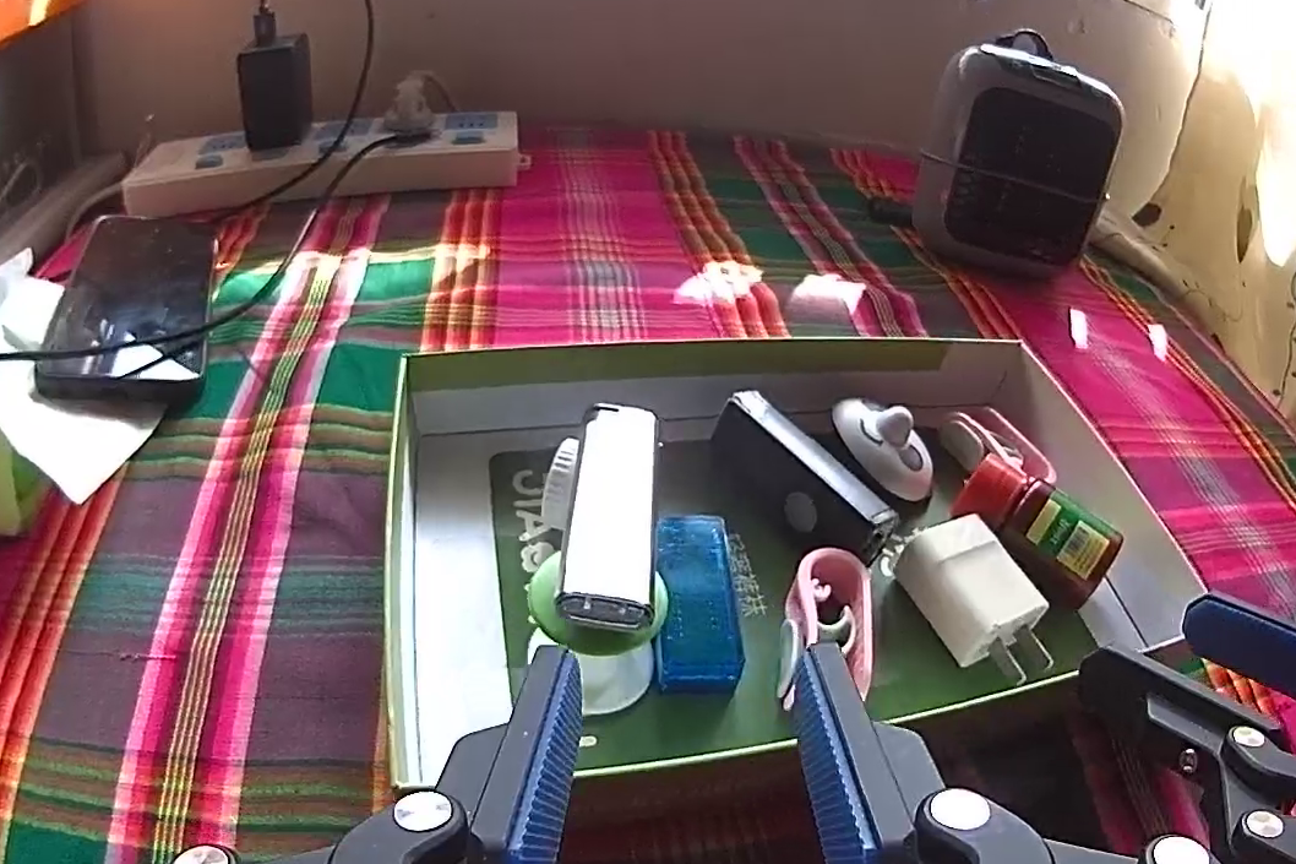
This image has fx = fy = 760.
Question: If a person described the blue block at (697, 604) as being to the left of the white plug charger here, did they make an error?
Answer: no

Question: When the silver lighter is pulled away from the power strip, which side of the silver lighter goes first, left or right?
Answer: right

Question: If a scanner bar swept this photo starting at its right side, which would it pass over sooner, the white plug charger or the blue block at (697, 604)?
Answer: the white plug charger

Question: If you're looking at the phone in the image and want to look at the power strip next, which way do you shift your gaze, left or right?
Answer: right

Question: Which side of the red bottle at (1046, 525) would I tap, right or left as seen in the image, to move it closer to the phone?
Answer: right

